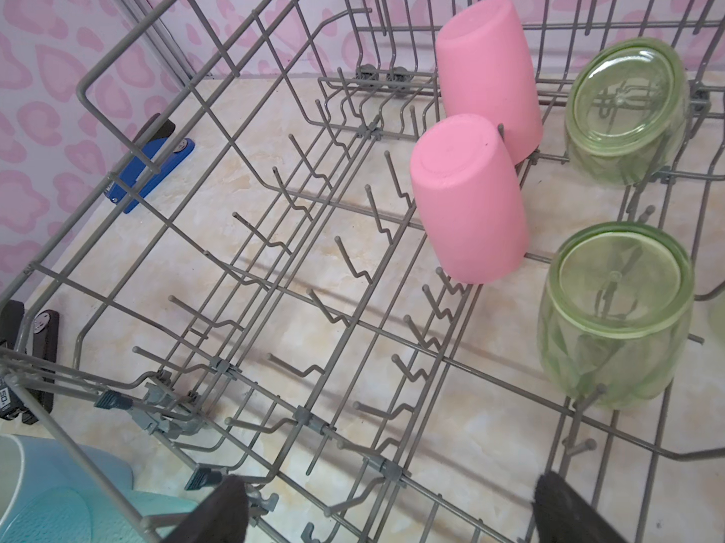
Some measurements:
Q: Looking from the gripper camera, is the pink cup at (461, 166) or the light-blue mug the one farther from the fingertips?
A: light-blue mug
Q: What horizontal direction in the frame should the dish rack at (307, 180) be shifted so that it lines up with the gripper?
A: right
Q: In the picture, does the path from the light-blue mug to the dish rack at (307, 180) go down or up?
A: up
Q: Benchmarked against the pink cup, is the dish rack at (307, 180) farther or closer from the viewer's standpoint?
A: farther
